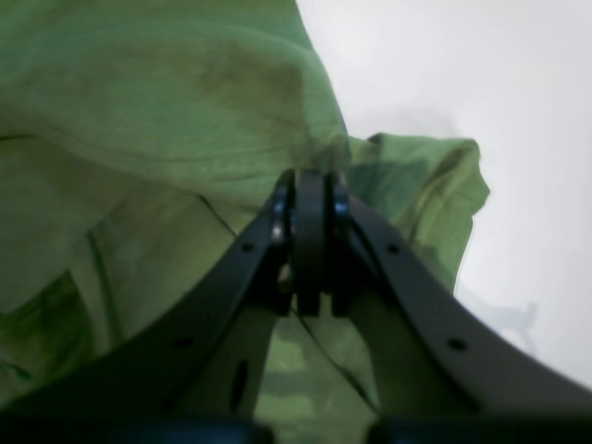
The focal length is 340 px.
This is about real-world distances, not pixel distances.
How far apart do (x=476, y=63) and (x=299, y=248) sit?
0.128 meters

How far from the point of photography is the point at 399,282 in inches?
2.77

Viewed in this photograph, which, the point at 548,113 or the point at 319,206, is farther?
the point at 548,113

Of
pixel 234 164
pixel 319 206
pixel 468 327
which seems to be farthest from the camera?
pixel 234 164

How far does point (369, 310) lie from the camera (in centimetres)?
8.3

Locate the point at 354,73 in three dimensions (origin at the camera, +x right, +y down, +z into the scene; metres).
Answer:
(0.028, -0.072, 0.161)

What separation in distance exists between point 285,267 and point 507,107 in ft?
0.436

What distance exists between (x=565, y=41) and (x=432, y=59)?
2.20 inches

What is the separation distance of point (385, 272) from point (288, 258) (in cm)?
3.1

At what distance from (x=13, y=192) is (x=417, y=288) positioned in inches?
7.43

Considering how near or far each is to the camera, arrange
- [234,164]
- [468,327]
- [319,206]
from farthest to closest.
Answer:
[234,164], [319,206], [468,327]

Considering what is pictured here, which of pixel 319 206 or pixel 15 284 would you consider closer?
pixel 319 206

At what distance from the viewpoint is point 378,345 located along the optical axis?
7.9cm

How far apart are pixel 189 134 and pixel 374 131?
86 mm

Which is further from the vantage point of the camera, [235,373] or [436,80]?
[436,80]

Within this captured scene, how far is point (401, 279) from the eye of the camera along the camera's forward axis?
0.071 meters

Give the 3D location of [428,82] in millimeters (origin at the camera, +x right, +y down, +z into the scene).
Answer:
(63, -66, 156)

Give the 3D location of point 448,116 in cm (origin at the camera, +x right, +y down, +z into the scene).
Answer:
(7.3, -5.1, 15.8)

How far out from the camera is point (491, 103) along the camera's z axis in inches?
6.00

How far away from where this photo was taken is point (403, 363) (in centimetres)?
6.6

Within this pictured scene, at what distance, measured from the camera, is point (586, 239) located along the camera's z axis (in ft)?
0.519

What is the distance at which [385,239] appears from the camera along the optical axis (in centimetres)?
8.5

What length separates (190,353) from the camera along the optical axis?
0.057 metres
